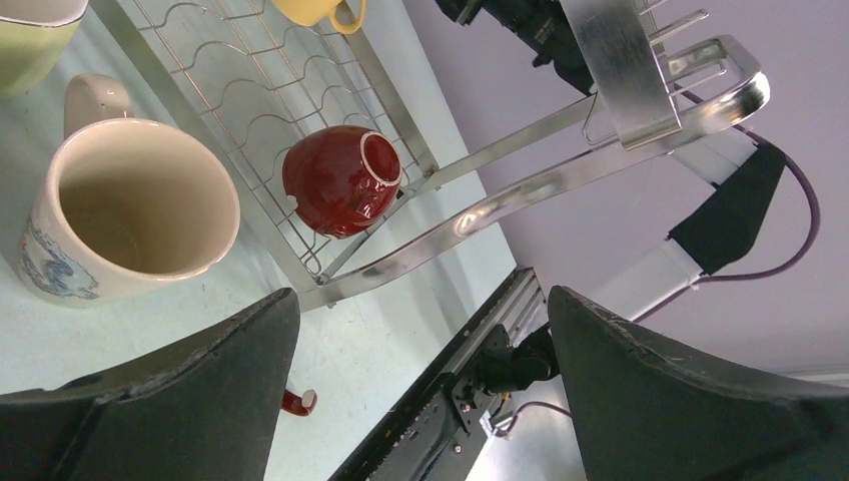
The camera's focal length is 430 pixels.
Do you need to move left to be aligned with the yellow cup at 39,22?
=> Yes.
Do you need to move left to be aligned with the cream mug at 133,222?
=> Yes.
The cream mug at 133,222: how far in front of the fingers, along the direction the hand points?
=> 13.8 cm.
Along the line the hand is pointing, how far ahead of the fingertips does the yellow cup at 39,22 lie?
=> 16.2 cm.
